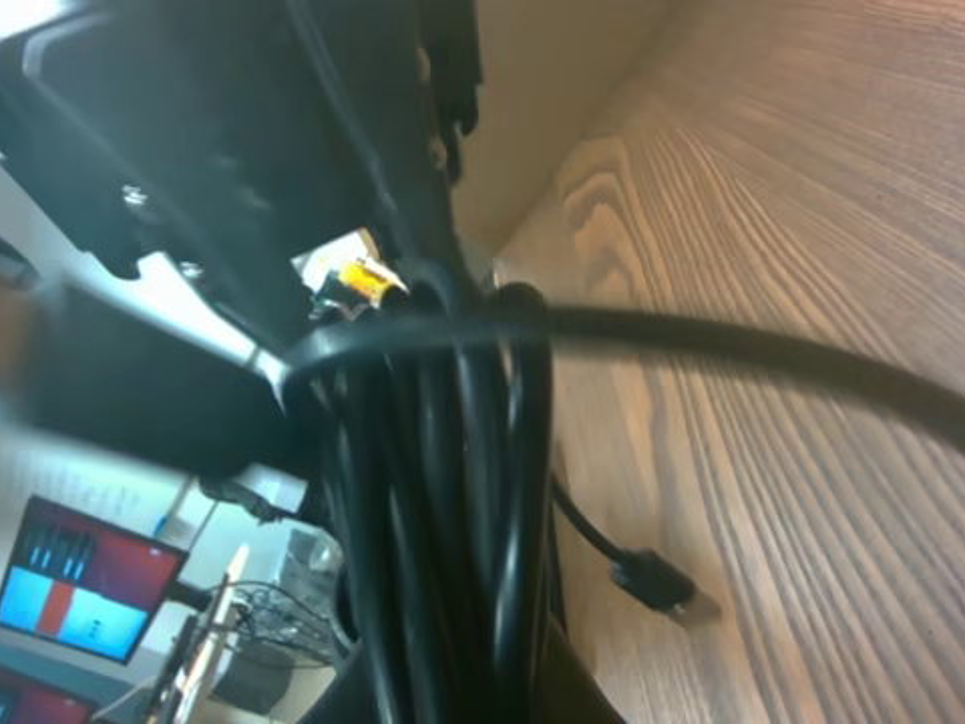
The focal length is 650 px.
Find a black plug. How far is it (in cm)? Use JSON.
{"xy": [650, 580], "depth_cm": 31.9}
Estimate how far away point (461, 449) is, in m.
0.086
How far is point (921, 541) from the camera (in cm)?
22.7
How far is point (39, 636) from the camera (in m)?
1.777
